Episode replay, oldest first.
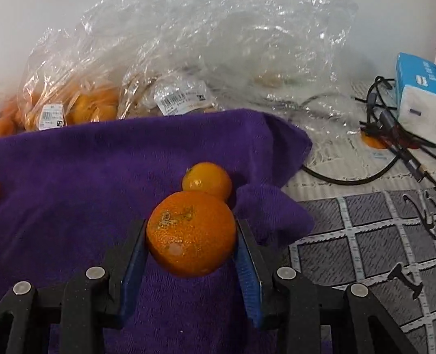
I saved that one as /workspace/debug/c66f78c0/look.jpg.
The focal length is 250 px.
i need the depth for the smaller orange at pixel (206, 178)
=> 163 mm
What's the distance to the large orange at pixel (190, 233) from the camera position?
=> 99 mm
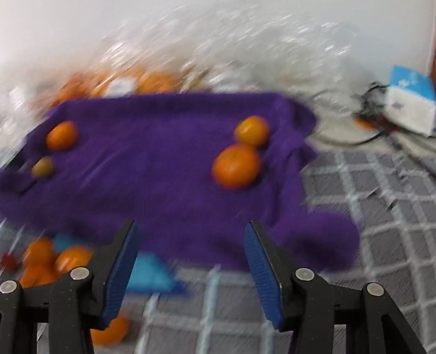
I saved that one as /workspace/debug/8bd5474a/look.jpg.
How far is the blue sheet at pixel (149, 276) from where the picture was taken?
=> 183 mm
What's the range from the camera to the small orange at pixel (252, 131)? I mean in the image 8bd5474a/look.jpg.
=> 259 mm
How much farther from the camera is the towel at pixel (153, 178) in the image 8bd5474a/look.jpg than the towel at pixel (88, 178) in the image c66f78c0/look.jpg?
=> 40 mm
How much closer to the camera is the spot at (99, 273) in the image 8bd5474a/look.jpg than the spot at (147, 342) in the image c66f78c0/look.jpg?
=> 45 mm
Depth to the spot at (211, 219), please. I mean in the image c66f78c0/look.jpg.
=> 103 mm
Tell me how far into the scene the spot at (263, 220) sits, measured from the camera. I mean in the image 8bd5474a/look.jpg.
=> 200 mm
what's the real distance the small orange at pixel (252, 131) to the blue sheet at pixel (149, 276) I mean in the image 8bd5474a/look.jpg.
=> 173 mm
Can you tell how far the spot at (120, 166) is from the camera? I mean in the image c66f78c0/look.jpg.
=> 217 mm
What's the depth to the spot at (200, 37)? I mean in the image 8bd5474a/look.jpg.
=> 364 mm
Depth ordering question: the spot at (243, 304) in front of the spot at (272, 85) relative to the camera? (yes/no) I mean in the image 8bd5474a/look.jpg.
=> yes
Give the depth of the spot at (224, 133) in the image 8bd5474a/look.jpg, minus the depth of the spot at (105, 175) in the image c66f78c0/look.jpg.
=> 85 mm
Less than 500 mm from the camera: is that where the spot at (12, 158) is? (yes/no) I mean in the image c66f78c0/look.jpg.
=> yes
